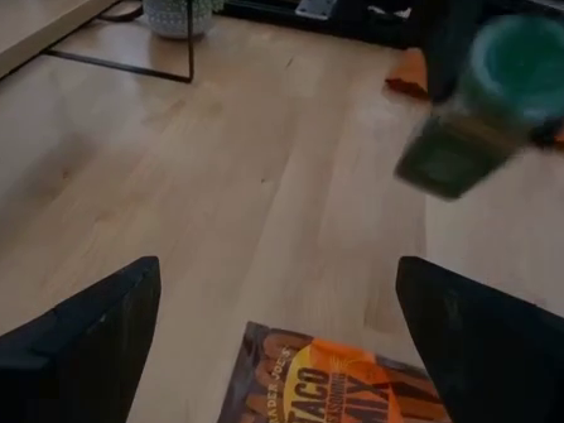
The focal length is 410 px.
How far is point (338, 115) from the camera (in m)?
0.46
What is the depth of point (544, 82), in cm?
15.9
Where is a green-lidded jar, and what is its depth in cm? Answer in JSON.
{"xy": [525, 77], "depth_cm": 16.1}
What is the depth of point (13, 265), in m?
0.29
